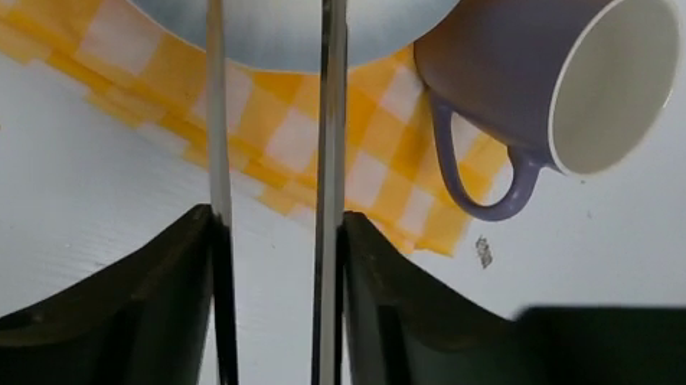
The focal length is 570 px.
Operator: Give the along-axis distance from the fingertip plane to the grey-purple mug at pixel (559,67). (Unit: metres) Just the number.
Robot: 0.080
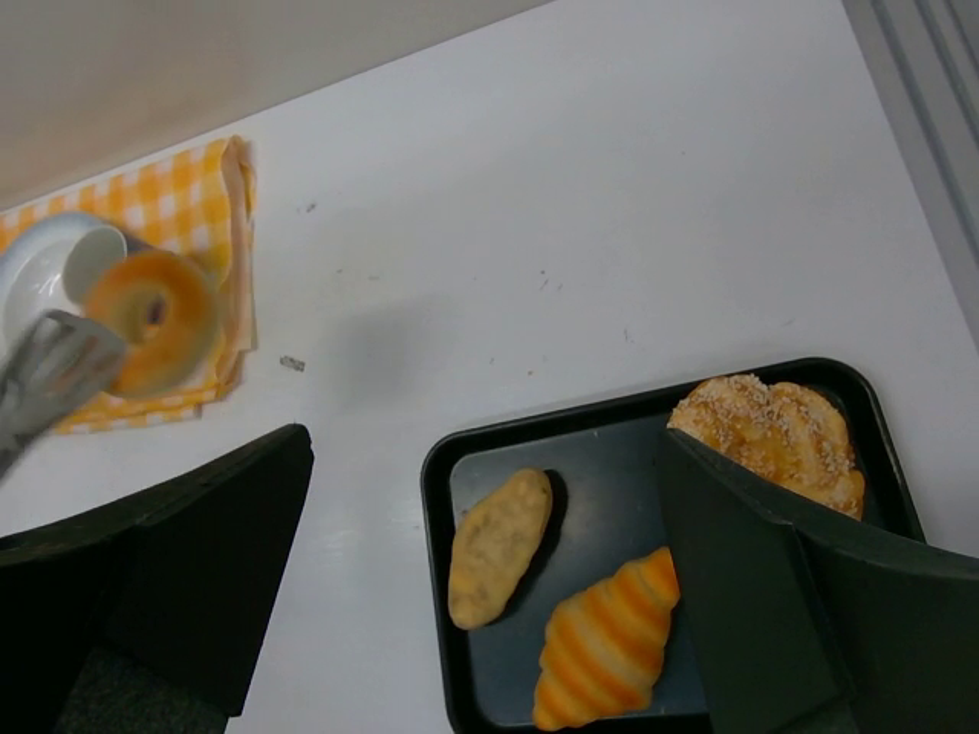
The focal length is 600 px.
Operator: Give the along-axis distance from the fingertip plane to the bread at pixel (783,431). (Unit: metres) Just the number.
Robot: 0.123
